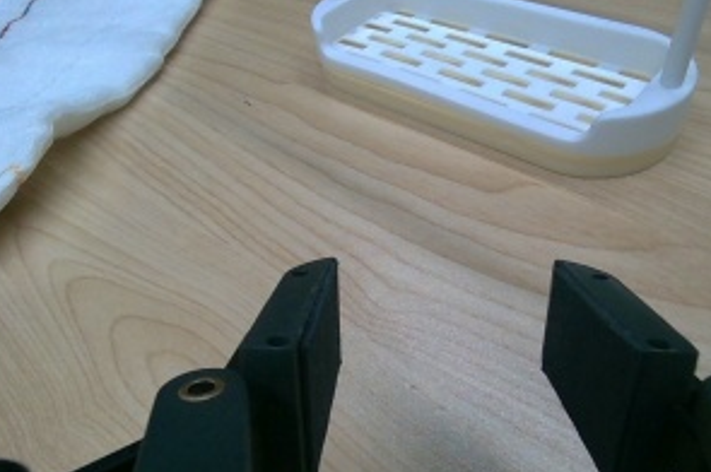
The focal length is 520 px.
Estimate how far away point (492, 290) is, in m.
0.162
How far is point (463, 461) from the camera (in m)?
0.130
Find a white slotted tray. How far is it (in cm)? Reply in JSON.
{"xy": [601, 133], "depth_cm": 17.3}
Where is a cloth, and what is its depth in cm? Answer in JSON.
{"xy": [25, 78], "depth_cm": 25.9}
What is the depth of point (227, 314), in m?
0.166
